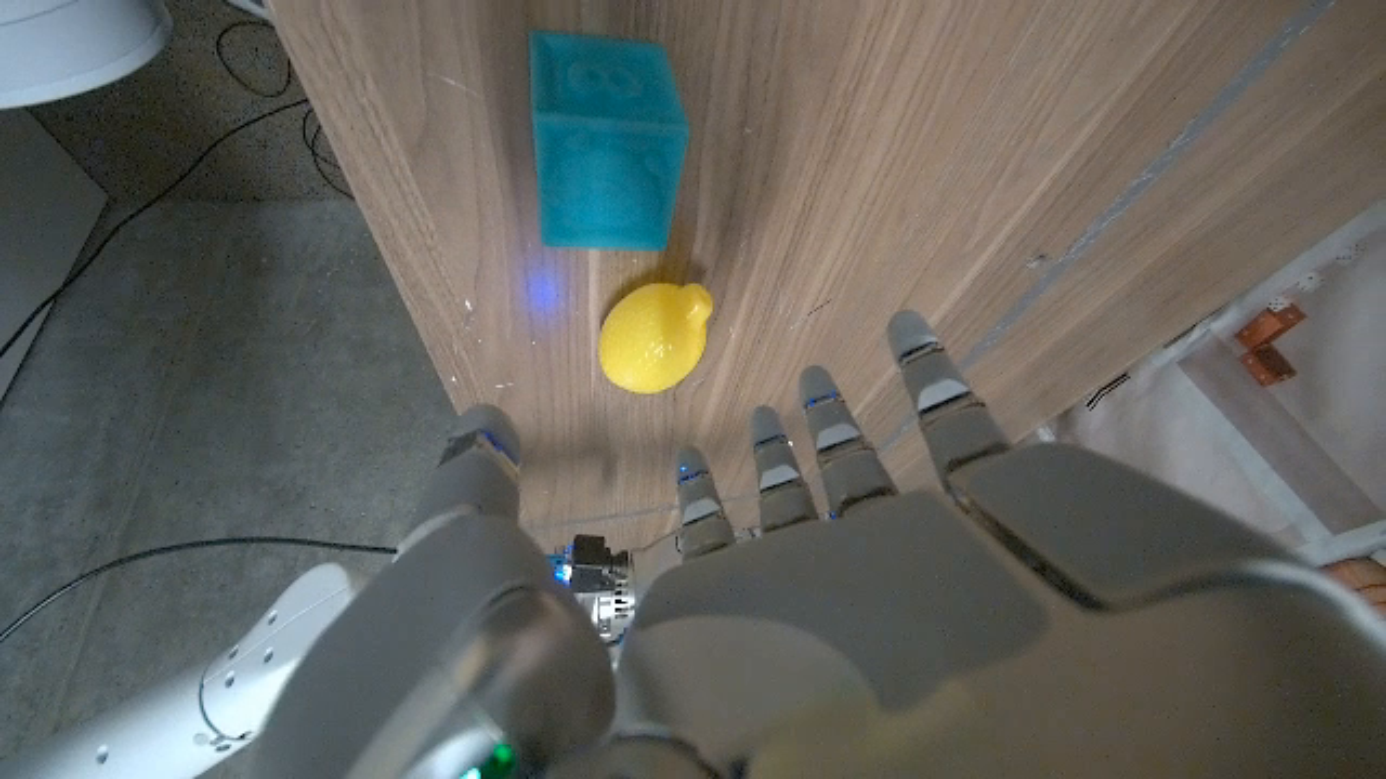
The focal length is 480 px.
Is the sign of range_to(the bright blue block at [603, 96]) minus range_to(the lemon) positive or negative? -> negative
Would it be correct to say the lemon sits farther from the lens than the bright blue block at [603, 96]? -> yes
